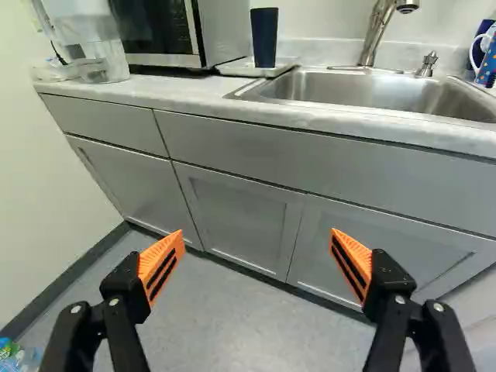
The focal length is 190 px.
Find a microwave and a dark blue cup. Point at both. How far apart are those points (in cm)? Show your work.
Microwave: at (191, 34), depth ≈ 53.5 cm
Dark blue cup: at (264, 18), depth ≈ 55.2 cm
Gap in the image plane ≈ 22.3 cm
Depth gap = 55.2 − 53.5 = 1.7 cm
Distance = √(gap in the image plane² + depth gap²) = √(22.3² + 1.7²) = 22.4 cm
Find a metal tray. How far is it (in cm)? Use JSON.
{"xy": [240, 67], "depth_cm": 62.1}
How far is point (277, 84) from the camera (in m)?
0.62
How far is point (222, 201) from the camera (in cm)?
65.2
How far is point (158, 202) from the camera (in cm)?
84.5
